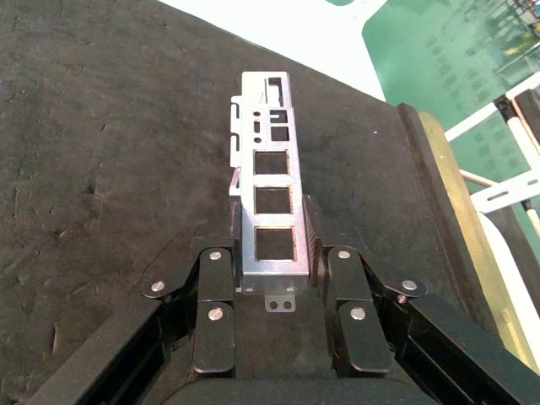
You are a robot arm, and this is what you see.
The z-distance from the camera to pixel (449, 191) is 34.6 cm.
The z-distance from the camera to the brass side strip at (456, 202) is 34.5 cm.
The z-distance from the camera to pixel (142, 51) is 22.3 cm.
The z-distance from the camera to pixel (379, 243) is 26.9 cm.
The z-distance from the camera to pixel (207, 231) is 13.3 cm.
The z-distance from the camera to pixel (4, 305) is 13.3 cm.
